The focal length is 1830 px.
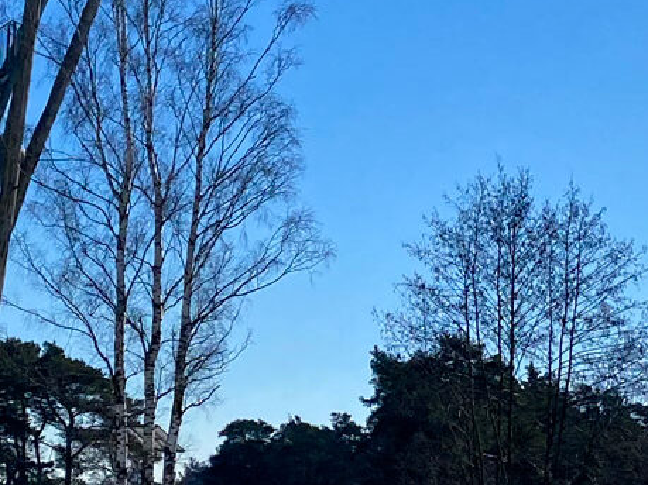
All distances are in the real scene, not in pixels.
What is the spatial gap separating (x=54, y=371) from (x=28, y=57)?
26967mm

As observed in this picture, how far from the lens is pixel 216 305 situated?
2335 centimetres

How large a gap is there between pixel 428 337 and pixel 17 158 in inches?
221

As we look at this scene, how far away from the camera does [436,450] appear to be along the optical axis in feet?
75.6

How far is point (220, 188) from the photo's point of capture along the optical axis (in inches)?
918

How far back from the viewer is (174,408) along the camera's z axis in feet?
75.5

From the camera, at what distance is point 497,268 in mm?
20195

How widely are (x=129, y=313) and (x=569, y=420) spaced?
19.1 feet

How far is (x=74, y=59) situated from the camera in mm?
22335

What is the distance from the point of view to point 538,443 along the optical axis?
20707mm

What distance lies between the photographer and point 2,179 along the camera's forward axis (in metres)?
22.4

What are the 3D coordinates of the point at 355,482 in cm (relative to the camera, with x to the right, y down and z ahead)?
(82, 614, 4697)

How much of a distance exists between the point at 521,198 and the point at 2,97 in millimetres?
6730

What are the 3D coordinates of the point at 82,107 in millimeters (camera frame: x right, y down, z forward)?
(-3064, -1726, 23467)

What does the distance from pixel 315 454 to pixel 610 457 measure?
30.1m

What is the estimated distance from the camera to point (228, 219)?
23285 millimetres

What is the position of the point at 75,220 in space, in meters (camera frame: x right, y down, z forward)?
(-3.12, -0.28, 23.29)
